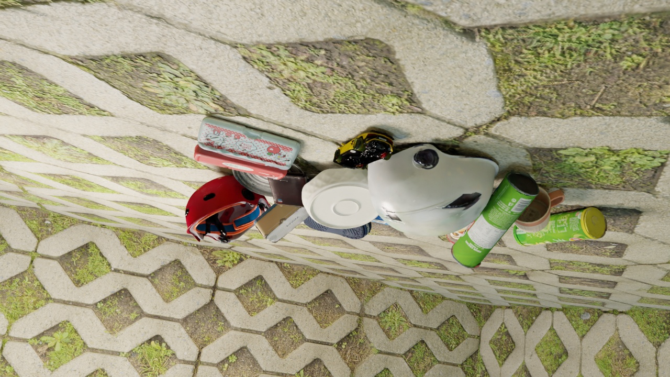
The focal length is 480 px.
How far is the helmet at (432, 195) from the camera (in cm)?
95.6
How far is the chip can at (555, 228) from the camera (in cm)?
114.9
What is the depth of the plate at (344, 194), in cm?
112.3
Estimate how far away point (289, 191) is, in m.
1.13
